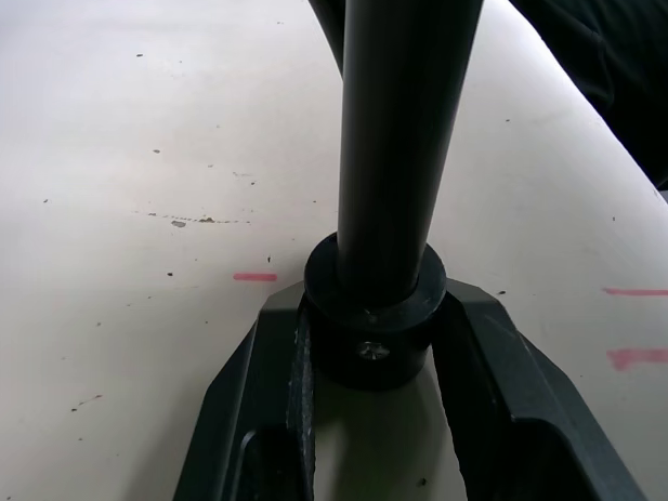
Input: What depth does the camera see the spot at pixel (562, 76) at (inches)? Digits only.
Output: 8.0
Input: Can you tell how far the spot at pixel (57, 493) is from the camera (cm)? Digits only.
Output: 7.7
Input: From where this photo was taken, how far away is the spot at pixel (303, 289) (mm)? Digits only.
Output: 85
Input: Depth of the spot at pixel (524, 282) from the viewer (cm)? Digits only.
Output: 11.5
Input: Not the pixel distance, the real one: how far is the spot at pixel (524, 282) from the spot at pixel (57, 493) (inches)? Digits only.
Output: 4.5
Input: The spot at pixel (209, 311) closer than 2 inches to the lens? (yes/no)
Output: no
